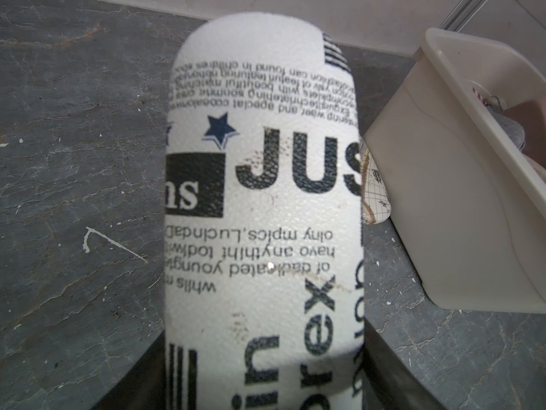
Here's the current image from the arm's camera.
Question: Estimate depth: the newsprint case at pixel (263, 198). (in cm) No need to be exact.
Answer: 6 centimeters

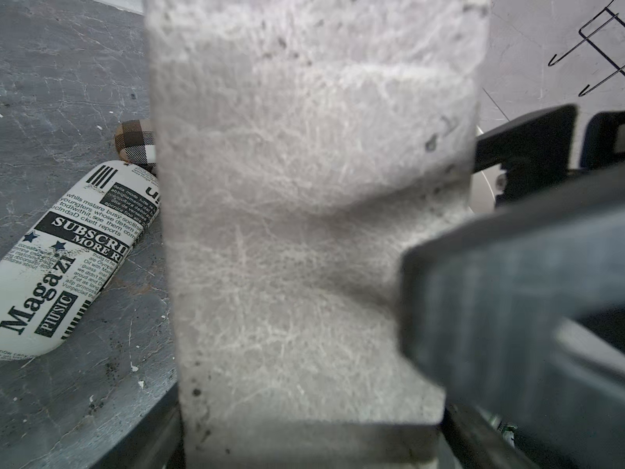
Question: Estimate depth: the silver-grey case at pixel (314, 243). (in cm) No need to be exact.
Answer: 6 centimeters

